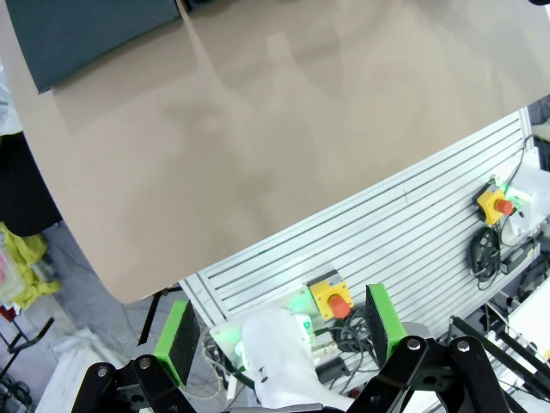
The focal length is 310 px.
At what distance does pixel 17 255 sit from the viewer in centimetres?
106.3

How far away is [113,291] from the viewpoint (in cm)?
45.4

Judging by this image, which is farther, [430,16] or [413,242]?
[413,242]

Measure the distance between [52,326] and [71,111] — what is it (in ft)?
5.246

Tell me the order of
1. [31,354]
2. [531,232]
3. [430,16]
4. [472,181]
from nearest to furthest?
1. [430,16]
2. [472,181]
3. [531,232]
4. [31,354]

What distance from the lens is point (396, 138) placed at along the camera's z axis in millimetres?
481

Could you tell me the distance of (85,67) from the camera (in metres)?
0.358

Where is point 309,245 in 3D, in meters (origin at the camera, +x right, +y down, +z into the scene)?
(0.066, 0.071, 0.658)

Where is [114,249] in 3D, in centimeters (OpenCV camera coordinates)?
(-25.6, 5.9, 43.8)

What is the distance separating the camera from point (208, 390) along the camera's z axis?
1.635 metres

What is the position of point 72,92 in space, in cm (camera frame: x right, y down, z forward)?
(-30.3, -17.6, 36.3)

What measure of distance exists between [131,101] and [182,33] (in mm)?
120

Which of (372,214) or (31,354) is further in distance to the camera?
(31,354)

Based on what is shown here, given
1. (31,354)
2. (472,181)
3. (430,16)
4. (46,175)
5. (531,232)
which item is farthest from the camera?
(31,354)

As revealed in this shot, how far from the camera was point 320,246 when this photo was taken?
664 millimetres

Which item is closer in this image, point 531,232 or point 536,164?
point 536,164

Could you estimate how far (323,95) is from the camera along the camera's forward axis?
0.441 m

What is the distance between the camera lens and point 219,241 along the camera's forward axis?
469 mm

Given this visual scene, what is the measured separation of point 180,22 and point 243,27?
0.303 ft

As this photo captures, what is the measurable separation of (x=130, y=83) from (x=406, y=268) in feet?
2.334

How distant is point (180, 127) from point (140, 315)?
134.1cm

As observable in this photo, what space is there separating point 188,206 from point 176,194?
0.025 m

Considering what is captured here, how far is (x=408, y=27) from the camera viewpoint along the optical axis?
0.433 metres
